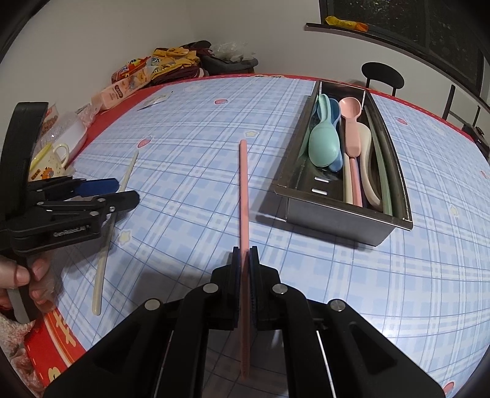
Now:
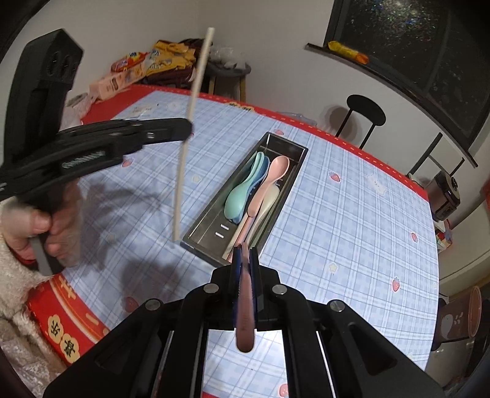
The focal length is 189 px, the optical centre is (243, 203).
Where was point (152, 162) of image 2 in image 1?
[180, 132]
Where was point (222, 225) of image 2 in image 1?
[317, 178]
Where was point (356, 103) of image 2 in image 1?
[372, 70]
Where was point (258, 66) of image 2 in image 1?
[263, 57]
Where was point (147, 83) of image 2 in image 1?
[154, 85]
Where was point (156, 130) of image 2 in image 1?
moved
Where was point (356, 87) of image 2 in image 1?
[364, 55]
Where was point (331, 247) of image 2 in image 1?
[441, 188]
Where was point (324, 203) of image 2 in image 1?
[410, 144]
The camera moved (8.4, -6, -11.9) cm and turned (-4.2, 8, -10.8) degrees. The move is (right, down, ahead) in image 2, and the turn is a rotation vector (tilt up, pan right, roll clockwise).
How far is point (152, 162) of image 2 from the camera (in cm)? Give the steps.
In image 1: (180, 132)
Lens distortion: too large to triangulate
Estimated depth ≈ 35.5 cm
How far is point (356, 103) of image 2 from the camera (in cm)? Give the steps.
In image 1: (372, 70)
Lens distortion: too large to triangulate
Estimated depth ≈ 77.5 cm
